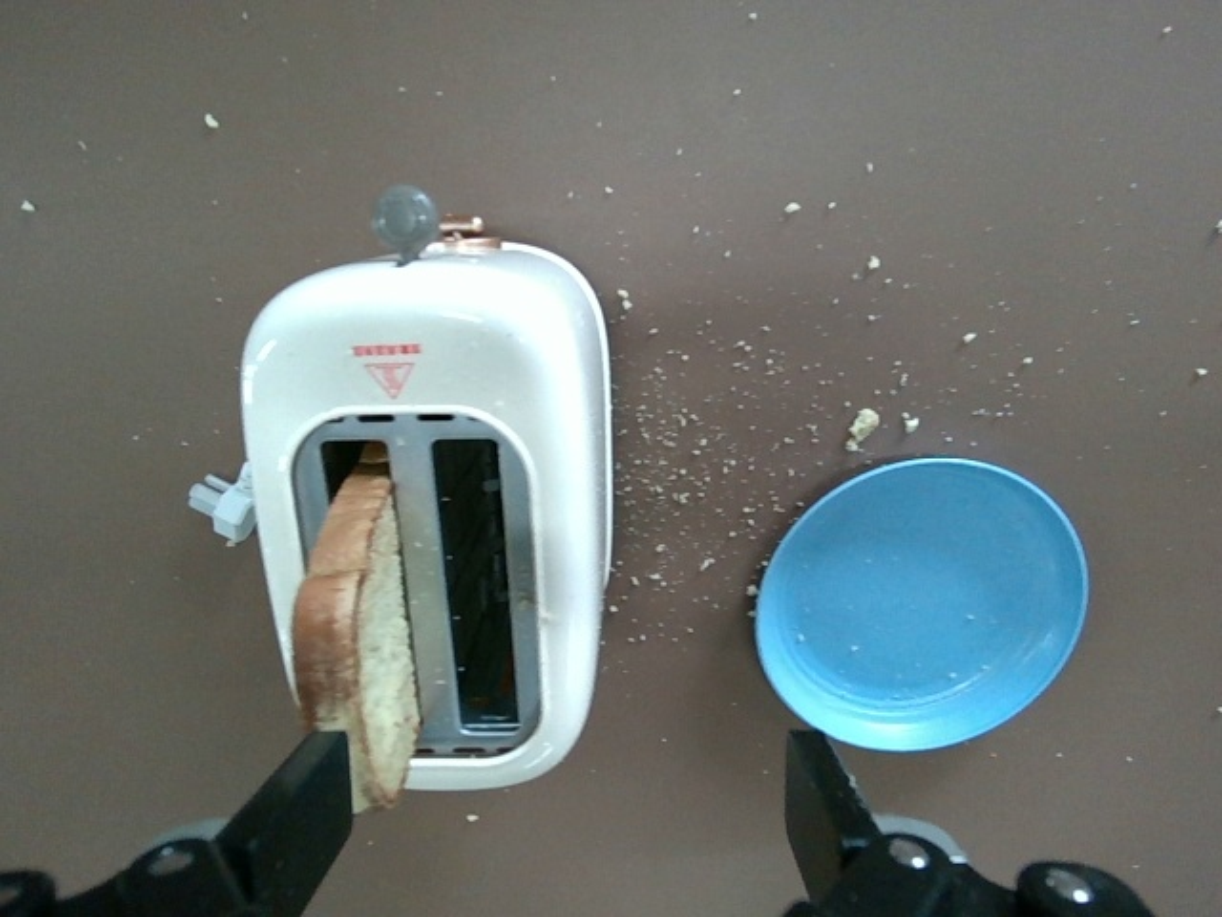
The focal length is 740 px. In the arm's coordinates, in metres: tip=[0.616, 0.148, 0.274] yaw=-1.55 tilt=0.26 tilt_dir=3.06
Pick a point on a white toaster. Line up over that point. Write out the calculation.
White toaster: pixel (545, 363)
Spot straight below the gripper: (600, 499)
Error right in the picture ≈ -0.017 m
Error up in the picture ≈ 0.060 m
Picture right, in the arm's axes = (cos(yaw), sin(yaw)) = (cos(-1.55), sin(-1.55)) = (0.021, -1.000)
Picture up, in the arm's axes = (-sin(yaw), cos(yaw)) = (1.000, 0.021)
Move = error right × picture right + error up × picture up = -0.017 × (0.021, -1.000) + 0.060 × (1.000, 0.021) = (0.060, 0.018) m
Target = tip + move = (0.616, 0.148) + (0.060, 0.018) = (0.676, 0.166) m
Distance to move = √(0.060² + 0.018²) = 0.063 m
Lined up already (within 0.02 m)? 0.063 ≥ 0.02, so no
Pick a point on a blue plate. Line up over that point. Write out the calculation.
Blue plate: pixel (923, 600)
Spot straight below the gripper: (600, 499)
Error right in the picture ≈ 0.192 m
Error up in the picture ≈ -0.124 m
Picture right, in the arm's axes = (cos(yaw), sin(yaw)) = (cos(-1.55), sin(-1.55)) = (0.021, -1.000)
Picture up, in the arm's axes = (-sin(yaw), cos(yaw)) = (1.000, 0.021)
Move = error right × picture right + error up × picture up = 0.192 × (0.021, -1.000) + (-0.124) × (1.000, 0.021) = (-0.120, -0.195) m
Target = tip + move = (0.616, 0.148) + (-0.120, -0.195) = (0.496, -0.047) m
Distance to move = √((-0.120)² + (-0.195)²) = 0.229 m
Lined up already (within 0.02 m)? 0.229 ≥ 0.02, so no
